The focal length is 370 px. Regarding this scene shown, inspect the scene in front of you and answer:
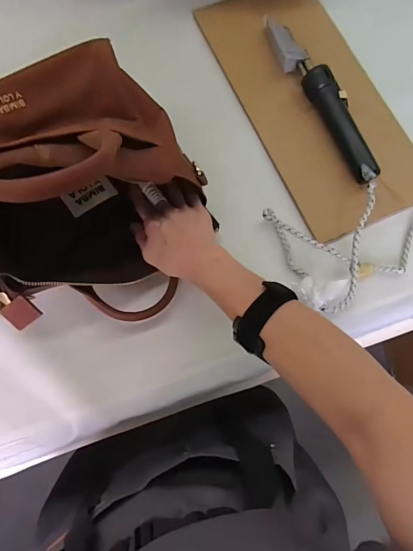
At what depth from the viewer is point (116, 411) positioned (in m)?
0.403

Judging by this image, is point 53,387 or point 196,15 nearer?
point 53,387

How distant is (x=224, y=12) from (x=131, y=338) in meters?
0.485

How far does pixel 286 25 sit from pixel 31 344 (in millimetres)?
534

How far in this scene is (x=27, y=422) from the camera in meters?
0.401

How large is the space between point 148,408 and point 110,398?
4.4cm

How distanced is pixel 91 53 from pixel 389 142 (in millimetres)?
391

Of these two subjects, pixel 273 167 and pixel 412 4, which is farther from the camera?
pixel 412 4

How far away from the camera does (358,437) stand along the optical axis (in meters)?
0.241

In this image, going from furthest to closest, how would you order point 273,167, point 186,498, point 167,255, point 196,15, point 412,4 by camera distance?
point 412,4, point 196,15, point 273,167, point 167,255, point 186,498

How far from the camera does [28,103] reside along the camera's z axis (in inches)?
14.75

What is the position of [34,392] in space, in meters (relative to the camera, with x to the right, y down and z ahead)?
(-0.188, 0.127, 0.403)

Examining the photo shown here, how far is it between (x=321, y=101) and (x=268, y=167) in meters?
0.111

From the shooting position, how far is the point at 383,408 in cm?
22.6

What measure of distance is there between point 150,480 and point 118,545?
60 millimetres

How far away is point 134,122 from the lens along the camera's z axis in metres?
0.380

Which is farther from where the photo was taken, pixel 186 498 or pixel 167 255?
pixel 167 255

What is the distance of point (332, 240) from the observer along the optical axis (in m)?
0.453

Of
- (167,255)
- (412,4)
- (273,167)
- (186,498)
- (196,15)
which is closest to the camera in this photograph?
(186,498)

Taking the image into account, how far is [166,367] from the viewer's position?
0.414 m

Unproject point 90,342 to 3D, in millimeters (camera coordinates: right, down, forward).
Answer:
(-128, 74, 408)

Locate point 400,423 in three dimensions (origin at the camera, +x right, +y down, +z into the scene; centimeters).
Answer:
(11.7, 8.9, 21.8)

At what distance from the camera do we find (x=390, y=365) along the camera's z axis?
1.336m
